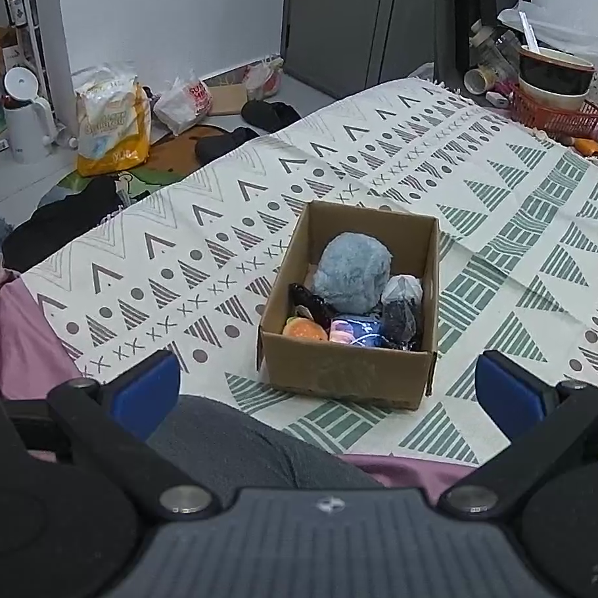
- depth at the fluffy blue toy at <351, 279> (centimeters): 49.4
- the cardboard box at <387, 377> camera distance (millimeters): 414
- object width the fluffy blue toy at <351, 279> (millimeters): 75
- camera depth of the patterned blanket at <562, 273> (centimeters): 60.5
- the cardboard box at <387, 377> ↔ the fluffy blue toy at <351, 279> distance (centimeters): 11.6
